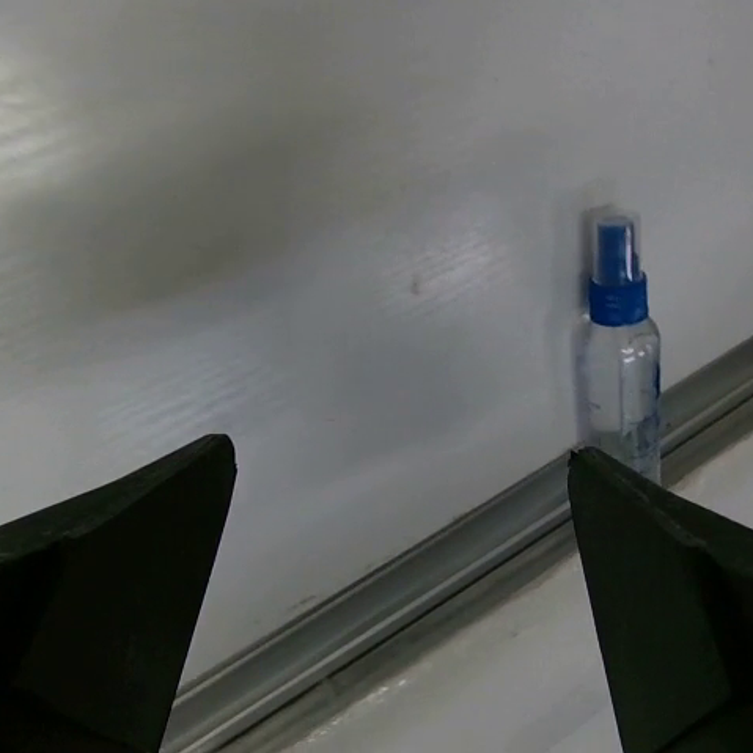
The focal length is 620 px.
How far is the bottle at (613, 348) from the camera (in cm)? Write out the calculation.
Real size ~ 3.0 cm
Edge pixels: (582, 348), (659, 348)
Size in the image = 659 - 582 = 77 px
Depth = focal length * real size / size in the image = 620 * 3.0 / 77 = 24.2 cm
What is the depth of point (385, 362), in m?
0.227
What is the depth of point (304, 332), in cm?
21.0
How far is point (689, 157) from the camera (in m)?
0.250
